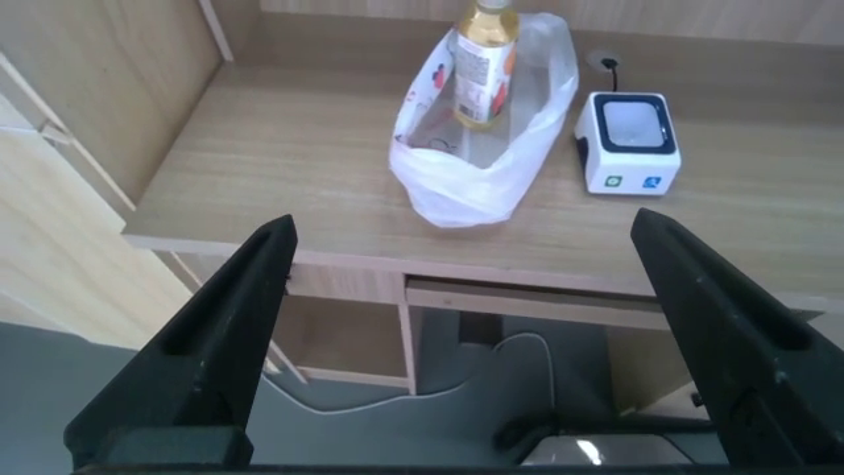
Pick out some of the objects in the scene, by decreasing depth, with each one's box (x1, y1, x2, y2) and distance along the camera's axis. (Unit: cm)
bottle with yellow drink: [455, 0, 520, 131], 48.4 cm
white plastic bag: [390, 13, 579, 228], 44.1 cm

